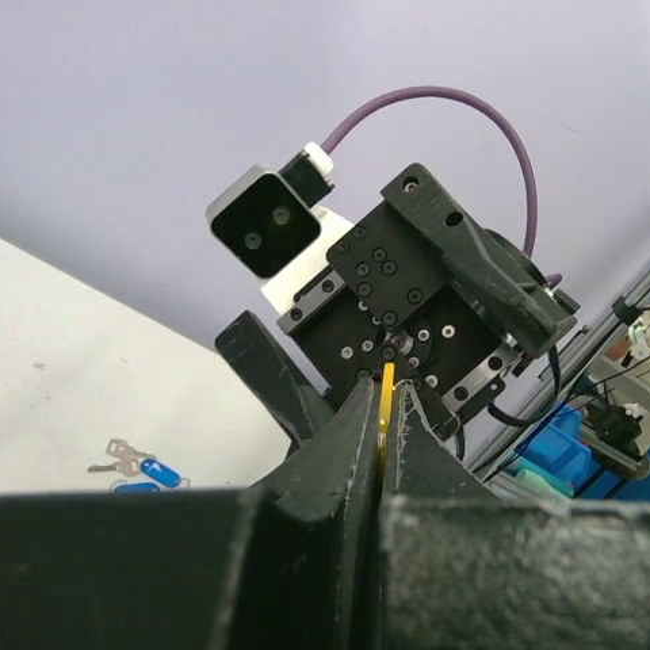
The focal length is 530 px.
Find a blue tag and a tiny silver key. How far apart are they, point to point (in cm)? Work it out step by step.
Blue tag: at (160, 473), depth ≈ 60.3 cm
Tiny silver key: at (127, 466), depth ≈ 58.9 cm
Gap in the image plane ≈ 3.2 cm
Depth gap = 60.3 - 58.9 = 1.4 cm
Straight-line distance = √(gap in the image plane² + depth gap²) = √(3.2² + 1.4²) = 3.5 cm
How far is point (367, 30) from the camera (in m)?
0.651
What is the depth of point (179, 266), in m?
0.807
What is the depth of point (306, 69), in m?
0.676
